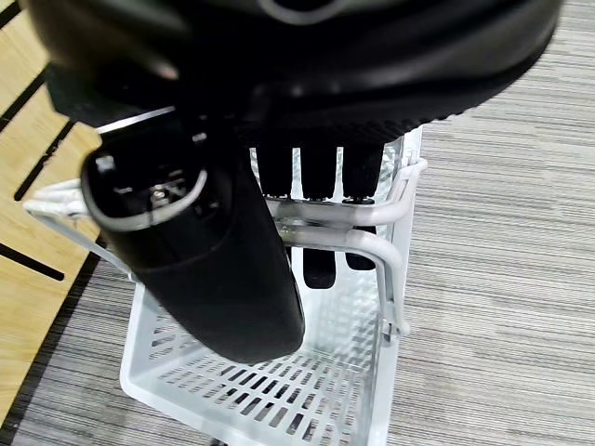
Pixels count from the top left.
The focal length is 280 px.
Comparing pixel (395, 418) and pixel (570, 272), the more distant object is pixel (570, 272).
Of the two, pixel (342, 302) and pixel (576, 201), the one nearest the camera is pixel (342, 302).
The real-world distance between pixel (395, 418) and pixel (570, 272) is approximately 522 mm.
The vector from pixel (342, 302) to pixel (560, 321) has a length of 500 mm.
